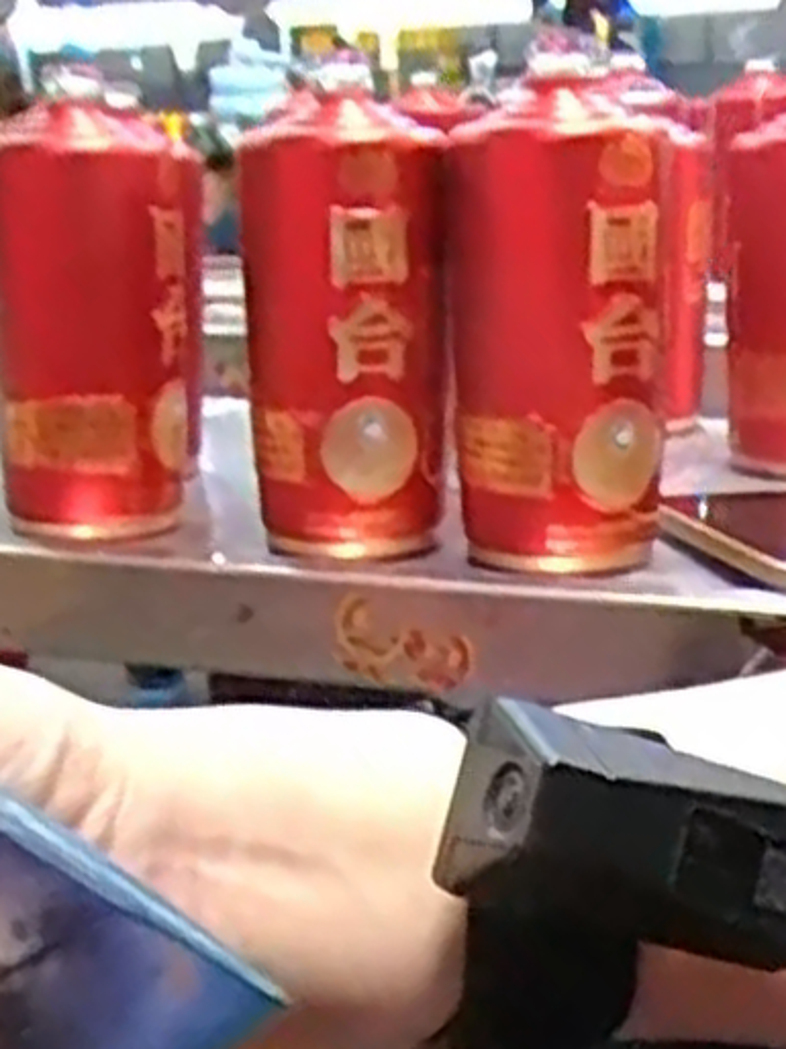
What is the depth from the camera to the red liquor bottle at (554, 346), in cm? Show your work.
Edges: (554, 127), (554, 573)
Real size across the view: about 16.8 cm
Size in pixels = 573 - 127 = 446 px
Focal length: about 1470 px
Distance from the camera = focal length * real size / size in pixels = 1470 * 16.8 / 446 = 55.4 cm
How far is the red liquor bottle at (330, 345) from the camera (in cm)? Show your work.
Edges: (327, 134), (339, 558)
Real size across the view: about 17.1 cm
Size in pixels = sqrt((339 - 327)^2 + (558 - 134)^2) = 424 px
Distance from the camera = focal length * real size / size in pixels = 1470 * 17.1 / 424 = 59.3 cm
